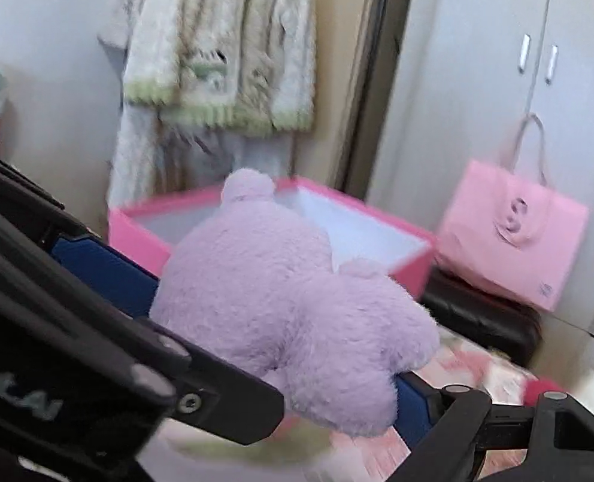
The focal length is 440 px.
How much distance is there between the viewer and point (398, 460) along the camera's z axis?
313 mm

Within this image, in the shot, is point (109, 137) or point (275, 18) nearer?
point (275, 18)

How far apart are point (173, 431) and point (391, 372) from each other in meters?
0.231

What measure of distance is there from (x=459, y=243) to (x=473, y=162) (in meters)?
0.199

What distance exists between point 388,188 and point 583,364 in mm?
718

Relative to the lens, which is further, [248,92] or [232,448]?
[248,92]

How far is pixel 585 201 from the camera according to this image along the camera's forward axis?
91.1 centimetres

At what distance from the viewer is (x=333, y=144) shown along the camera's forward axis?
134.7 cm

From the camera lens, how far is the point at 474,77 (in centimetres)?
99.2

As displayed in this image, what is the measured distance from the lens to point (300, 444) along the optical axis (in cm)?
31.2

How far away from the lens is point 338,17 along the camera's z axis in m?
1.233

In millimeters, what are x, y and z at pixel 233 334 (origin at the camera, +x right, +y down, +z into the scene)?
(-18, 27, 126)

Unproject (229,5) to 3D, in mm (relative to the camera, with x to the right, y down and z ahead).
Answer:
(-159, -589, 991)

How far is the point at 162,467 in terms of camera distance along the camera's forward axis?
26.0 cm

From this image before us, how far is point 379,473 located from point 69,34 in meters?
1.553

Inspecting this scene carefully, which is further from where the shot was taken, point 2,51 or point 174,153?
point 174,153

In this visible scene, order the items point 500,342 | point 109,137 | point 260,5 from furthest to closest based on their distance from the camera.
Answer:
point 109,137
point 260,5
point 500,342

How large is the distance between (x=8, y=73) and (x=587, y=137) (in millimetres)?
1661

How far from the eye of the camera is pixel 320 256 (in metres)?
0.143

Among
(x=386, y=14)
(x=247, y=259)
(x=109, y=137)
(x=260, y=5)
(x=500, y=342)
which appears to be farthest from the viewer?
(x=109, y=137)

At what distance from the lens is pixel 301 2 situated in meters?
1.128

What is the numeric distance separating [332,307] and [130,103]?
3.238ft

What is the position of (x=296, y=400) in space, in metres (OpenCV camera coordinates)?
(0.000, 0.045, 0.121)
